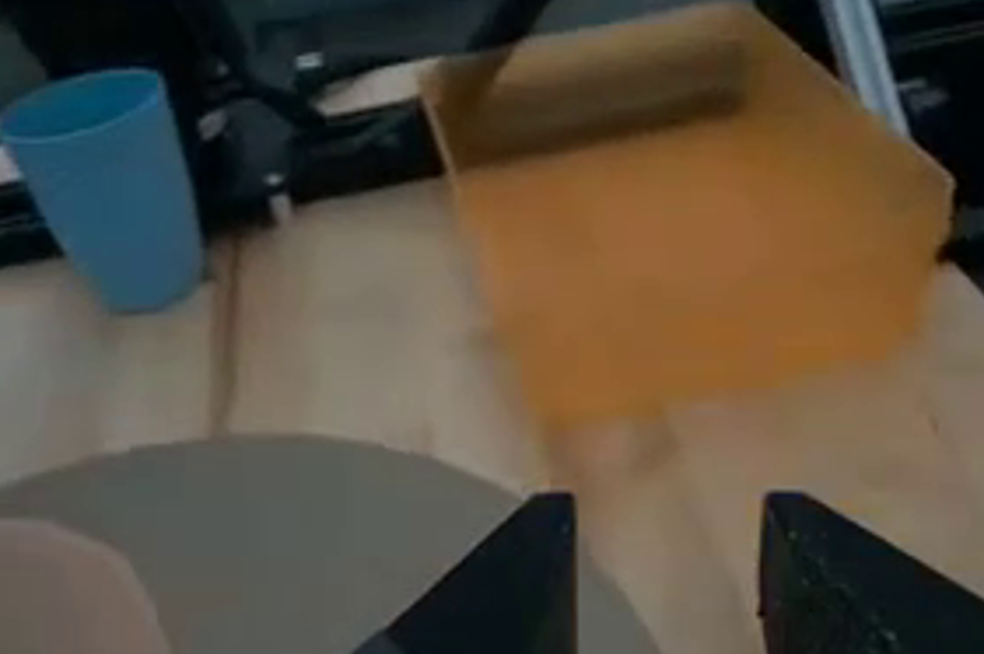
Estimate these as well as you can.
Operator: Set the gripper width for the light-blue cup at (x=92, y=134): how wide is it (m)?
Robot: 0.072 metres
